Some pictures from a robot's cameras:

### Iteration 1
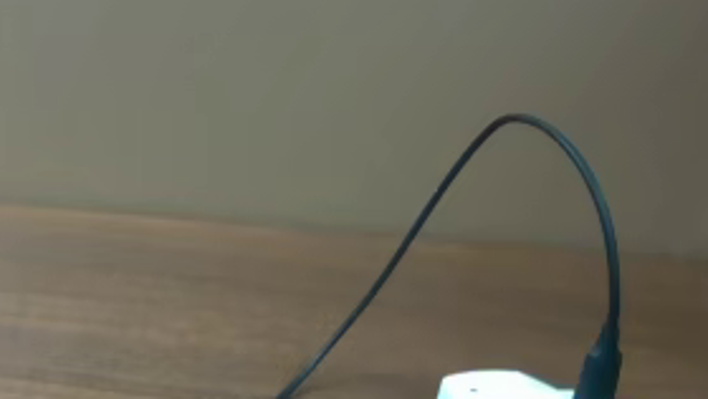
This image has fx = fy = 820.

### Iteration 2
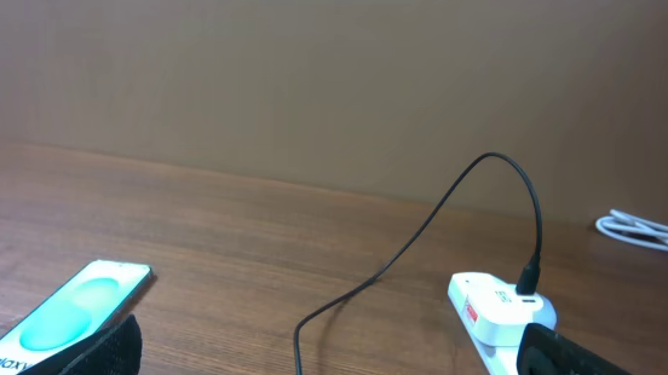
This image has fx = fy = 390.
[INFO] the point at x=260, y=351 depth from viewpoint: 32.2cm.
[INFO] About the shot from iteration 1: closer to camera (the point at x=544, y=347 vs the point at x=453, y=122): The point at x=544, y=347.
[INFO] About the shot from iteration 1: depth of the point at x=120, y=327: 47.0cm.
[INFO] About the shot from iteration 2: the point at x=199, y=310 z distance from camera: 36.0cm.
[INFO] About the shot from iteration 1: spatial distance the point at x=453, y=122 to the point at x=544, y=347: 18.3cm.
